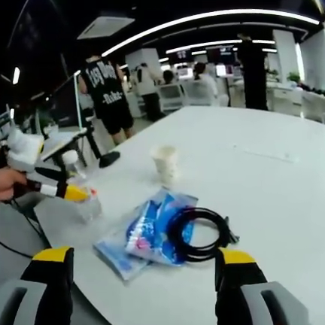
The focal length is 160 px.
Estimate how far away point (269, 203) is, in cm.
26.0
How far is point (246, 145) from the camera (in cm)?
46.5
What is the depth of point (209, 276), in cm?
19.6
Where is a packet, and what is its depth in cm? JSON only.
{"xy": [143, 234], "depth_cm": 27.8}
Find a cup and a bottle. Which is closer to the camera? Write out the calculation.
Cup: pixel (166, 164), depth ~ 38.7 cm
Bottle: pixel (83, 200), depth ~ 31.3 cm
Compare the depths: 31.3 < 38.7
Closer to the camera: bottle
